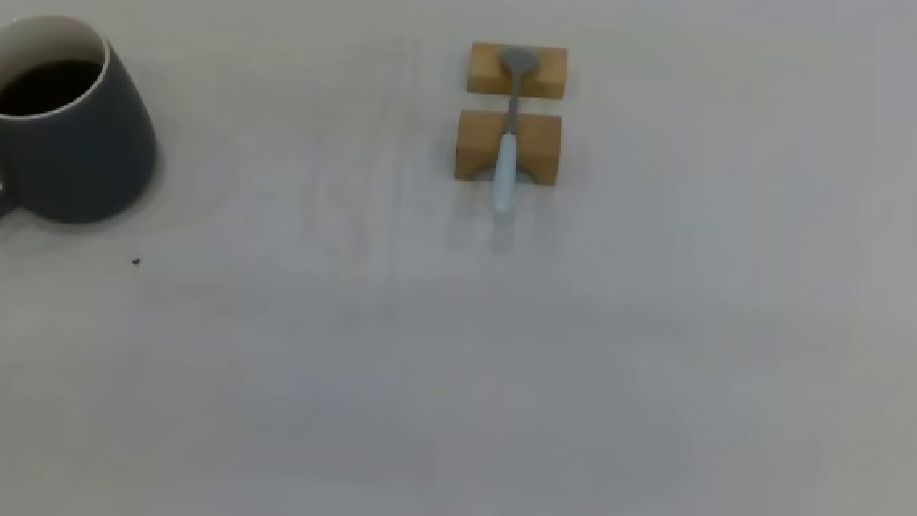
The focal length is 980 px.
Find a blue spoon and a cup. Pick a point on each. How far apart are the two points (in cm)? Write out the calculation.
Blue spoon: pixel (506, 155), depth: about 55.8 cm
Cup: pixel (57, 136), depth: about 51.5 cm
Gap in the image plane: about 23.9 cm
Depth gap = 55.8 - 51.5 = 4.3 cm
Total distance = sqrt(gap in the image plane^2 + depth gap^2) = sqrt(23.9^2 + 4.3^2) = 24.3 cm
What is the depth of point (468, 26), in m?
0.642
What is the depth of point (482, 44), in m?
0.625
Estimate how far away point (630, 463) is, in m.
0.496
